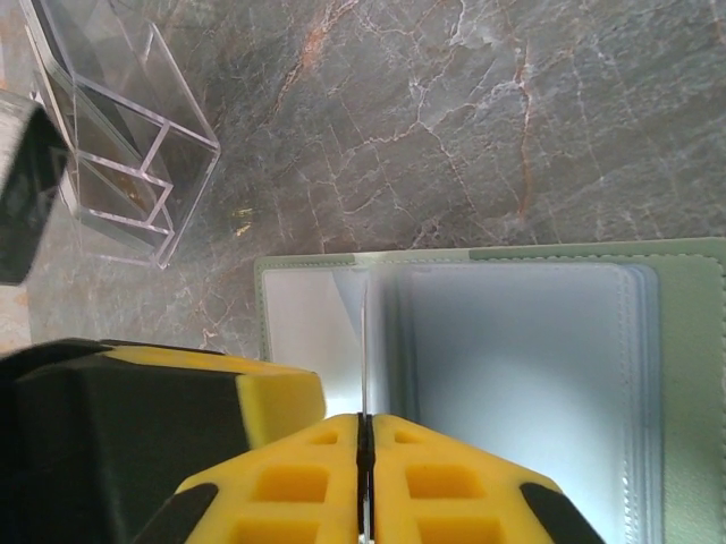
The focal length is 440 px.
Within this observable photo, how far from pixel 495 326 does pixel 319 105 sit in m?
0.102

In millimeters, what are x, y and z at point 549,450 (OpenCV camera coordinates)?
(45, 45, 109)

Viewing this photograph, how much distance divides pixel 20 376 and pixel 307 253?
0.313 feet

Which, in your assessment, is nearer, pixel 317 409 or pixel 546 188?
pixel 546 188

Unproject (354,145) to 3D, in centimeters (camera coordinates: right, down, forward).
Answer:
(-0.4, -4.2, 15.2)

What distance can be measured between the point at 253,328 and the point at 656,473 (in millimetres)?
158

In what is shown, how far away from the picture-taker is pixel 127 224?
0.722ft

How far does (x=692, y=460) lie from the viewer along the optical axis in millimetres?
93

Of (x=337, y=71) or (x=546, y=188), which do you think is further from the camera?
(x=337, y=71)

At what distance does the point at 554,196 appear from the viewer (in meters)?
0.108

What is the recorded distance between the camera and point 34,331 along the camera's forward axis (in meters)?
0.523

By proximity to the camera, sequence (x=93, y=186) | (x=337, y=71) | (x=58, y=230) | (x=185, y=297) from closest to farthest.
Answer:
(x=337, y=71), (x=93, y=186), (x=185, y=297), (x=58, y=230)

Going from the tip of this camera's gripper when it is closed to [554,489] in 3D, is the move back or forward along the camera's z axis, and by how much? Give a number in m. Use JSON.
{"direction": "back", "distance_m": 0.032}

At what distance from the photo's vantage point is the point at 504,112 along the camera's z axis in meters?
0.115

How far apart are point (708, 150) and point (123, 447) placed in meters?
0.139

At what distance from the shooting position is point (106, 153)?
0.181 metres

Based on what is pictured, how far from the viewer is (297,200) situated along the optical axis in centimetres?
17.4

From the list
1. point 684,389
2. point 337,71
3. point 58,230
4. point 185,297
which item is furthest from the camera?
point 58,230

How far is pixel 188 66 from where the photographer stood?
0.225m

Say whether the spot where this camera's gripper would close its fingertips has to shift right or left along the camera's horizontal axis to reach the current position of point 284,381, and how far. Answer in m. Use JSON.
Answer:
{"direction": "left", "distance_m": 0.023}

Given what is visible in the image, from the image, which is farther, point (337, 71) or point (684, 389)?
point (337, 71)

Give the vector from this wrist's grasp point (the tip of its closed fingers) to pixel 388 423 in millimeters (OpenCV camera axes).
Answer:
(4, -6, -10)

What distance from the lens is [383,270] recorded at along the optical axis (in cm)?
14.5

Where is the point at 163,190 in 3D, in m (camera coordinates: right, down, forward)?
(-0.099, -0.038, 0.215)

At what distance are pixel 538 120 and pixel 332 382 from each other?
0.367ft

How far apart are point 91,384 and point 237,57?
0.505 ft

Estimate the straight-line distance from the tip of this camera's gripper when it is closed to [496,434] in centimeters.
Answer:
4.2
